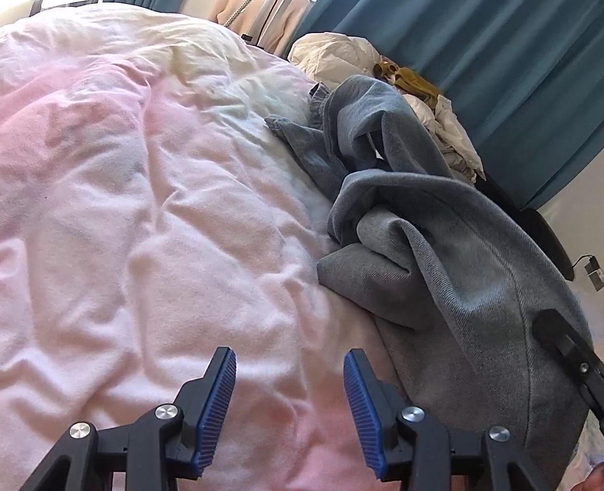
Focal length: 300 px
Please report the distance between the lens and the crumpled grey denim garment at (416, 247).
0.168 metres
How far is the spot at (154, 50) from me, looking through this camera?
0.288 metres
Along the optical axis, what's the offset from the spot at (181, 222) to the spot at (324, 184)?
0.134 metres
